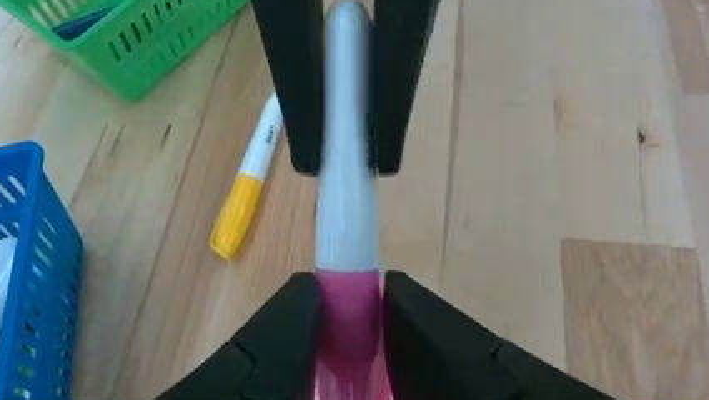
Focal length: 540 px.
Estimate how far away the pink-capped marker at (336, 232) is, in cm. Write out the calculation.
Actual size ≈ 1.1 cm
Opposite edges: (314, 234), (376, 230)
Size in pixels = sqrt((376 - 314)^2 + (234 - 230)^2) = 62 px
Distance from the camera = focal length * actual size / size in pixels = 540 * 1.1 / 62 = 9.6 cm
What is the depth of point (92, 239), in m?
0.25
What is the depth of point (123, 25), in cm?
24.9
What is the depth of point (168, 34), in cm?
27.4
